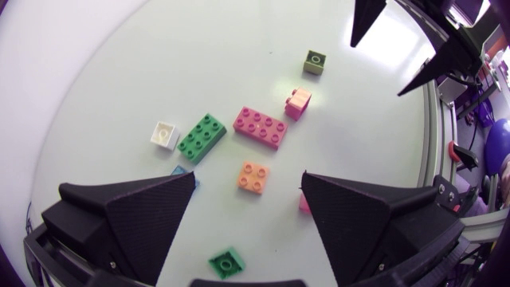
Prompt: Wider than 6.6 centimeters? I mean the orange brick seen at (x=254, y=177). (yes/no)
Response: No

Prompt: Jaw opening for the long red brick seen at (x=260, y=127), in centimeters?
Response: 3.4 centimeters

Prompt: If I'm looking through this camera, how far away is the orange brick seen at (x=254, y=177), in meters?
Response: 0.201 meters

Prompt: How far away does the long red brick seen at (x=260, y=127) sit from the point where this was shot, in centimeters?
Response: 22.3 centimeters

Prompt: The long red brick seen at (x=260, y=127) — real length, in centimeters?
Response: 6.4 centimeters

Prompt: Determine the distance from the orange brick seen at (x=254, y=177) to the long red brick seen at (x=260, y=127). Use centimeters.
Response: 6.2 centimeters

